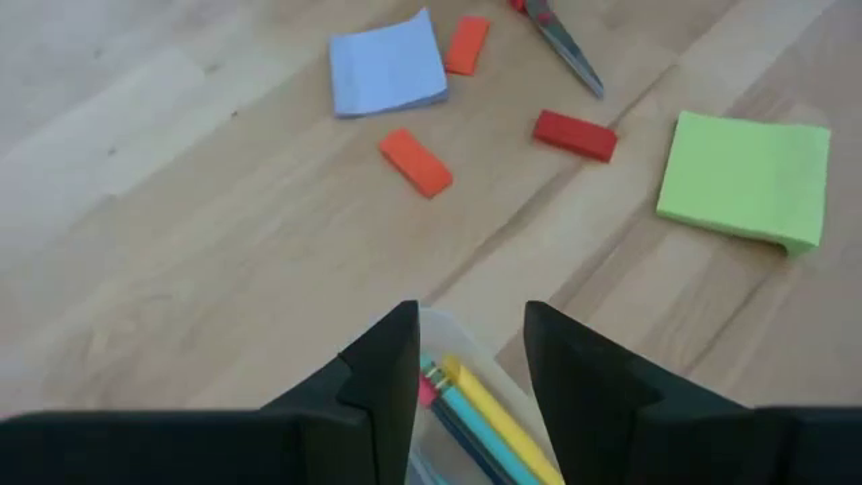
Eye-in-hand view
> Scanning the image column by column from left to right, which do you reach first, the red block at (563,132) or the orange block at (414,160)?
The orange block.
> If a hand at the photo's centre retreats from the red block at (563,132), does it go left or right?
Left.
